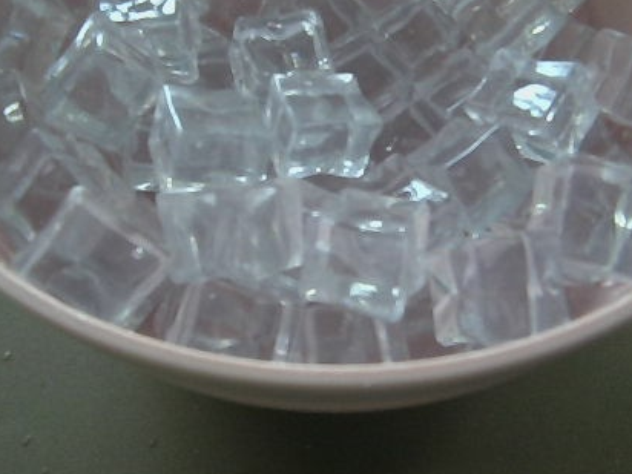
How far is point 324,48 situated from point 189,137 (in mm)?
55

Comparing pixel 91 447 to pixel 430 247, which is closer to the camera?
pixel 430 247

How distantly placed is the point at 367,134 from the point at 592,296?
0.067 m

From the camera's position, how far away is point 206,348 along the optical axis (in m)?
0.146

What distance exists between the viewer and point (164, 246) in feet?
0.488

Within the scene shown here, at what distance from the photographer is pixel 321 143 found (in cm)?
17.9

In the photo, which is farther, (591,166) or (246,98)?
(246,98)

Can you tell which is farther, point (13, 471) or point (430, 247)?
point (13, 471)

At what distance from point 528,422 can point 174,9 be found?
0.148 m

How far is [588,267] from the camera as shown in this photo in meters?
0.151

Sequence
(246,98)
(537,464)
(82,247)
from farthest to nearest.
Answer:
(537,464), (246,98), (82,247)

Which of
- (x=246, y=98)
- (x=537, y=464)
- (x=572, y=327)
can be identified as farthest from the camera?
(x=537, y=464)

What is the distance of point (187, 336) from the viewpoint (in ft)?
0.479

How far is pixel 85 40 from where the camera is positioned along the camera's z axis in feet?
0.565

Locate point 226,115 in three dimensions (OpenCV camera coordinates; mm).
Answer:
(-21, -29, 168)

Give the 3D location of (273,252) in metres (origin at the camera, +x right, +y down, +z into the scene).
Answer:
(-0.009, 0.003, 0.154)

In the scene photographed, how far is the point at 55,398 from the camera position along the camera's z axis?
20.8cm

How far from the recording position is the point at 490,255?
0.506 feet

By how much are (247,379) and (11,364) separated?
0.133 metres

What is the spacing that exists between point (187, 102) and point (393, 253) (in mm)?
60

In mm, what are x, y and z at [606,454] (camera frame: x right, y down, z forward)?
(79, 59, 198)

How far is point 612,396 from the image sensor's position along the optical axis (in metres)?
0.206

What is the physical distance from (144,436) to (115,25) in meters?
0.112
